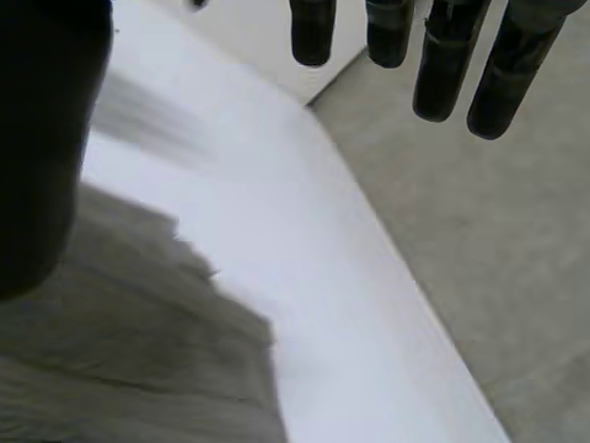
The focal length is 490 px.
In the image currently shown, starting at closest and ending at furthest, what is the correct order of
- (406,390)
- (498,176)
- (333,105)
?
(406,390), (498,176), (333,105)

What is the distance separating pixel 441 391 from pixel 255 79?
51.7 cm

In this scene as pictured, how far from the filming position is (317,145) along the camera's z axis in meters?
0.77

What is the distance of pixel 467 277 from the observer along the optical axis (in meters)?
0.65

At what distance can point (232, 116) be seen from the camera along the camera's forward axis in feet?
1.89

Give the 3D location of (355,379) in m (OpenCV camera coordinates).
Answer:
(0.050, 0.130, 0.393)

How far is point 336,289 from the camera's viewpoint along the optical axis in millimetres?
474

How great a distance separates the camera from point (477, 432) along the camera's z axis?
1.659ft

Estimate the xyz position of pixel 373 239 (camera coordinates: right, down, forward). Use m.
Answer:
(0.107, 0.025, 0.665)

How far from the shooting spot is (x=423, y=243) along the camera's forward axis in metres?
0.70

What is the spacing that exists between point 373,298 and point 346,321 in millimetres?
92

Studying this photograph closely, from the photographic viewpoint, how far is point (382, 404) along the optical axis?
0.40m

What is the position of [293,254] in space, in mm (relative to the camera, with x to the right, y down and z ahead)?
(-2, 31, 459)

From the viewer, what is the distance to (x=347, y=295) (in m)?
0.48

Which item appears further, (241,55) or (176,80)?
(241,55)

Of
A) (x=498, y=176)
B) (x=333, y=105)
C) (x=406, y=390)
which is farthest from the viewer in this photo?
(x=333, y=105)

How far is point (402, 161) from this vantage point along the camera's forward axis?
2.474ft

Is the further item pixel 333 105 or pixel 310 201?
pixel 333 105

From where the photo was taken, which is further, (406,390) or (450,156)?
(450,156)

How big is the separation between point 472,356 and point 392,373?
0.724 ft

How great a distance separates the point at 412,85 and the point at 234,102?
319 mm

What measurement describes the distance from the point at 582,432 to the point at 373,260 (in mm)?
299

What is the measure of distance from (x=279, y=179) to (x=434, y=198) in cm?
26.7
